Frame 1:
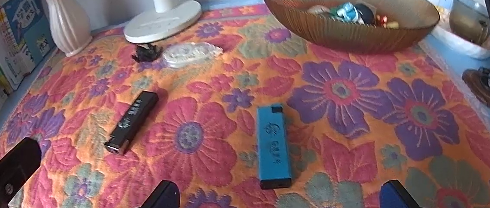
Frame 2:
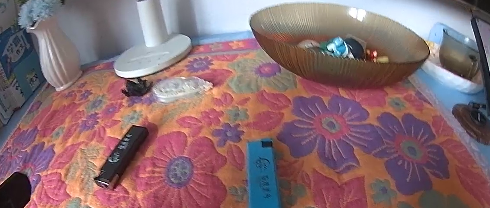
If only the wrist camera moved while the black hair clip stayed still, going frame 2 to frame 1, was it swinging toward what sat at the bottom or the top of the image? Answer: the bottom
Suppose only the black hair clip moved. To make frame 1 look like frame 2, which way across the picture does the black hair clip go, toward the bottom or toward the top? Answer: toward the bottom
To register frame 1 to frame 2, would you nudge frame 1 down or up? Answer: down
